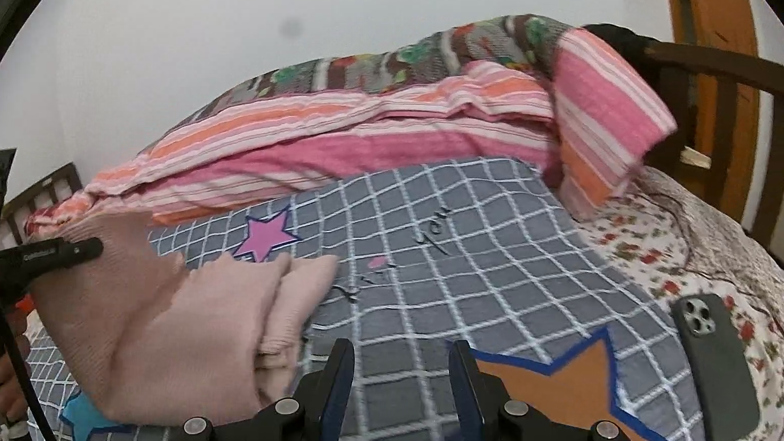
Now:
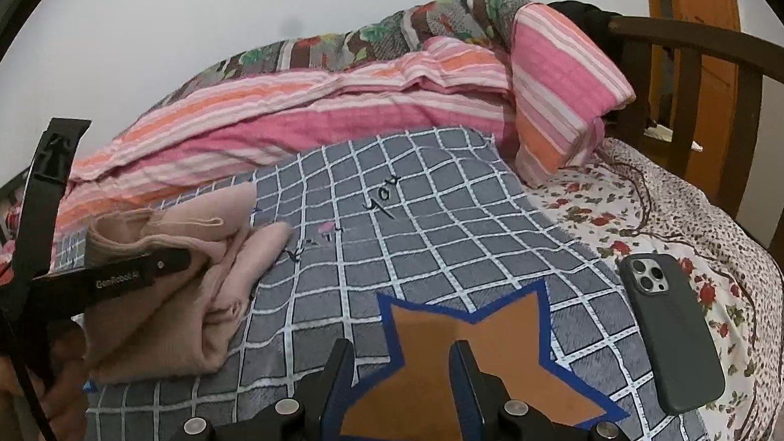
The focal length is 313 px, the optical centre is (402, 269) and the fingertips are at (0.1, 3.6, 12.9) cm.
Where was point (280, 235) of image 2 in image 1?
[327, 269]
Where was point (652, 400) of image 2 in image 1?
[700, 437]
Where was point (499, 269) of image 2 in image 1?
[564, 315]
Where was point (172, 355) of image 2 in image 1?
[217, 399]
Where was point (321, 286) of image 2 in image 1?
[386, 333]
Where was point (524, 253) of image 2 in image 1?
[585, 297]
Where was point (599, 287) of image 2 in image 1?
[656, 331]
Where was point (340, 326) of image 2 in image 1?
[414, 380]
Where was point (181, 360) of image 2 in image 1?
[230, 407]
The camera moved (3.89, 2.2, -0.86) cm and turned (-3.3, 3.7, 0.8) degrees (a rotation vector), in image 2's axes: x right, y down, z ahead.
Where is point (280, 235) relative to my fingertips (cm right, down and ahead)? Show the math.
In image 1: (327, 269)
Lens distortion: too large to triangulate
Depth by eye ≈ 31.4 cm
Right of the camera ≈ -13.0 cm
Down from the camera ≈ -3.6 cm
From the fingertips = (right, down, depth) − fingertips = (-13.0, -3.6, 31.4) − (0.1, 3.6, 12.9) = (-13.1, -7.2, 18.5) cm
Between the fingers? no
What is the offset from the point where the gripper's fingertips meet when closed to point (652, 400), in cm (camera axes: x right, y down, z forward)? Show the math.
In image 1: (700, 437)
Lens distortion: too large to triangulate
Depth by eye ≈ 14.9 cm
Right of the camera ≈ 17.2 cm
Down from the camera ≈ 9.0 cm
From the fingertips = (right, down, depth) − fingertips = (17.2, 9.0, 14.9) − (0.1, 3.6, 12.9) = (17.1, 5.4, 2.0) cm
Between the fingers? no
